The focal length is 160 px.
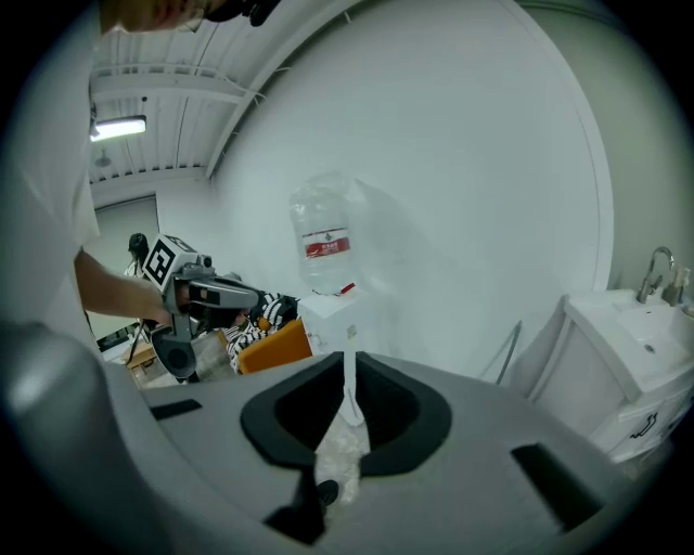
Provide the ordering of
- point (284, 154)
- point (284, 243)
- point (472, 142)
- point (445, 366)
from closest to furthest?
point (472, 142)
point (445, 366)
point (284, 154)
point (284, 243)

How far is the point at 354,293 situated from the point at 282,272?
3.233 ft

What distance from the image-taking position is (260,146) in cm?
120.1

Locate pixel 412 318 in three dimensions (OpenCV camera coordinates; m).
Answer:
(0.352, 0.250, 0.851)

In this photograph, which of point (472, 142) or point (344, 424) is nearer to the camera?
point (472, 142)

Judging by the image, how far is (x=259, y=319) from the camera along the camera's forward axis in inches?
55.11

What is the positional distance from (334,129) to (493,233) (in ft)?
3.226

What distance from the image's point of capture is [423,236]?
2.307 feet

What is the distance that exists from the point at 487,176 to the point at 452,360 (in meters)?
0.929

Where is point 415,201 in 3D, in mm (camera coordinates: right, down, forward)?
(303, -324, 675)

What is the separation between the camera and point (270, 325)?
1.408 metres

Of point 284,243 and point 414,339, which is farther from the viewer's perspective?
point 284,243

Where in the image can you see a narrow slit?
[347,374]

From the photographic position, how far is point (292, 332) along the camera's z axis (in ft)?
3.945

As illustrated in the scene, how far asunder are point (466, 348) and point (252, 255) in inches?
87.20

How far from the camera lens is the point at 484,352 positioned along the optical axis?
2.151ft

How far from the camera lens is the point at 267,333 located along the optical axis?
1.401m

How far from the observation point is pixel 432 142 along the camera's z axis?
21.54 inches
